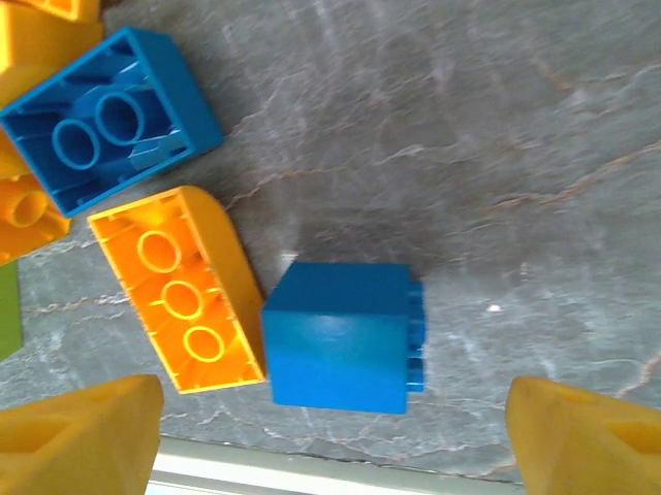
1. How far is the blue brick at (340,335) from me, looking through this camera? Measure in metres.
~0.104 m.
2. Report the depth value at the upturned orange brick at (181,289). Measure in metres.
~0.123 m.
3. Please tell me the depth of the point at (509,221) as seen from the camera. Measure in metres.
~0.117 m.
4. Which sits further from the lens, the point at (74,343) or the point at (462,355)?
The point at (74,343).
